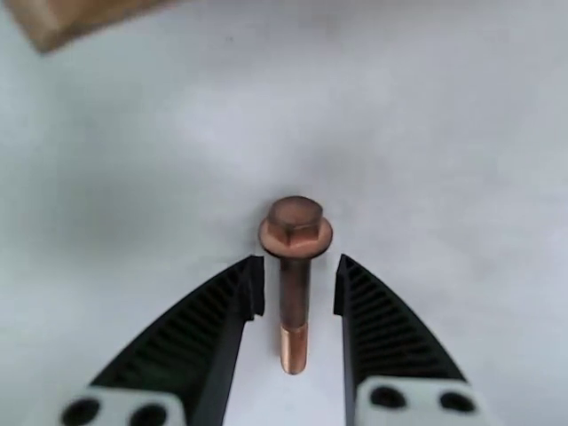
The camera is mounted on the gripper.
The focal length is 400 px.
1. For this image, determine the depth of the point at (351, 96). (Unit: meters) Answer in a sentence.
From the viewpoint of this photo, the point at (351, 96) is 0.110 meters away.
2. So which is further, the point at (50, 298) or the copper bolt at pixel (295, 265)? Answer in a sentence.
Comparing how far the point at (50, 298) and the copper bolt at pixel (295, 265) are from the camera, the farther is the point at (50, 298).
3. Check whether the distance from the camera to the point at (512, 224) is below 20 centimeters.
yes
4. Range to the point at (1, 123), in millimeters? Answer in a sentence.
The estimated depth of the point at (1, 123) from the camera is 111 millimeters.
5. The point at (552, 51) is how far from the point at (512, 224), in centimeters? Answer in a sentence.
In the real scene, the point at (512, 224) and the point at (552, 51) are separated by 5.4 centimeters, point to point.
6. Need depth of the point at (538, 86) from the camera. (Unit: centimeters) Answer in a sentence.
The range from the camera to the point at (538, 86) is 11.0 centimeters.
